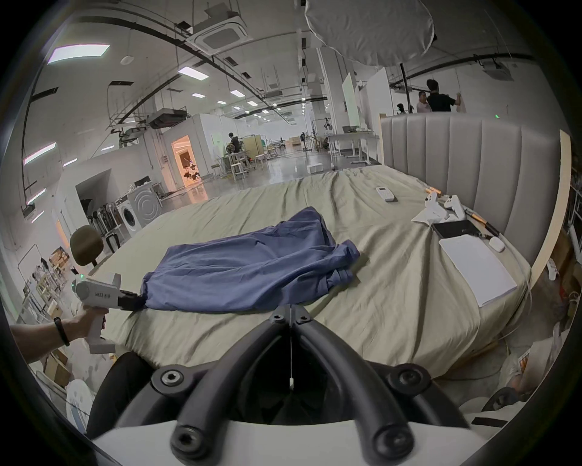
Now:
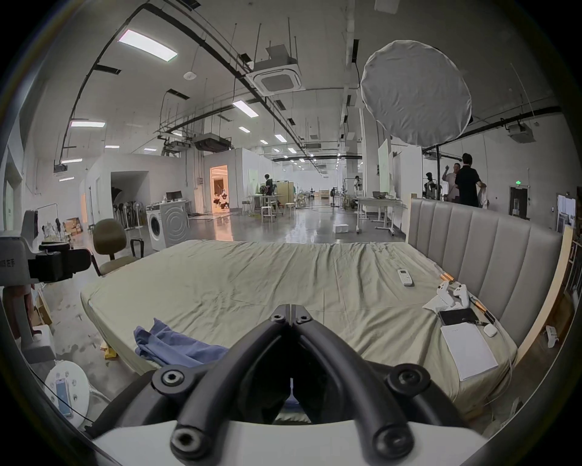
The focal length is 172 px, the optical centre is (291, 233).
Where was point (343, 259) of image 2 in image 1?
[314, 188]
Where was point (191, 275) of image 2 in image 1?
[159, 245]
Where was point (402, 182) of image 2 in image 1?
[371, 113]
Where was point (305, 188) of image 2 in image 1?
[274, 139]
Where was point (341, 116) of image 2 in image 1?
[298, 60]
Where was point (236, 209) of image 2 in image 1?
[207, 176]
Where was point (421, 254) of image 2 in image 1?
[400, 173]
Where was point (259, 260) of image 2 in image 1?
[225, 209]
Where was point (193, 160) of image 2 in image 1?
[152, 141]
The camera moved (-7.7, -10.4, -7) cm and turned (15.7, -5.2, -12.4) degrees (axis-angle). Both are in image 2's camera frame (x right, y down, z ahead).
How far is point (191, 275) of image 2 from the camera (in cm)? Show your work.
Same point in image 1: (159, 245)
Lens distortion: too large to triangulate
Estimated depth ≈ 77.6 cm
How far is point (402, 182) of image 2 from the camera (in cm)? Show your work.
Same point in image 1: (371, 113)
Lens distortion: too large to triangulate
Estimated depth ≈ 309.6 cm
